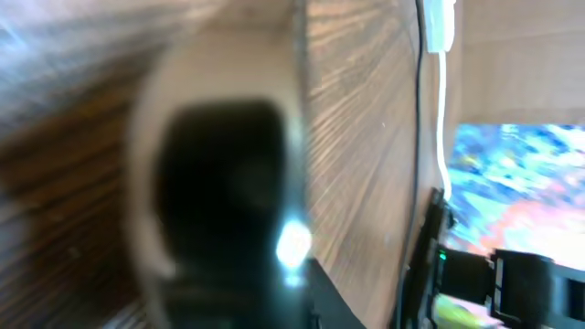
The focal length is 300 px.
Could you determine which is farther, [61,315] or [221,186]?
[221,186]

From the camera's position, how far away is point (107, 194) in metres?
0.078

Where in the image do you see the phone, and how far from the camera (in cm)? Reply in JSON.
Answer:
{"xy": [219, 183], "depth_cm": 11.0}

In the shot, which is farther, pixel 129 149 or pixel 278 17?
pixel 278 17

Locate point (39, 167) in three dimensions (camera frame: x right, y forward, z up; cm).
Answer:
(-5.7, 6.6, -0.1)

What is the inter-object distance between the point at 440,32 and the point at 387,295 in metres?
0.320

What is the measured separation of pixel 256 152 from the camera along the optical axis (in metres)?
0.127

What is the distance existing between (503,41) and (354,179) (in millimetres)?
687

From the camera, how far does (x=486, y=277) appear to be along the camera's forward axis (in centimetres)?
35.1

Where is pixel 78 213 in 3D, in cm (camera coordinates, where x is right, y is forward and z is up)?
(-5.3, 7.3, -1.2)

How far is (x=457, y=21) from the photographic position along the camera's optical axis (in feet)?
2.032

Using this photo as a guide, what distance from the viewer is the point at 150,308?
9.1 cm

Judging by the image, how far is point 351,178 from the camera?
0.214 m

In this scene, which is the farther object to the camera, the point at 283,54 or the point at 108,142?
the point at 283,54

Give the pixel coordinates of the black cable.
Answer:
(418, 137)

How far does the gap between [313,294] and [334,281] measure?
5.78 inches

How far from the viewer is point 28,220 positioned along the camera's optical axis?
65 millimetres

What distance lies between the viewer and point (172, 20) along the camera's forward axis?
0.090 m

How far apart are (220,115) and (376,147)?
0.172 meters
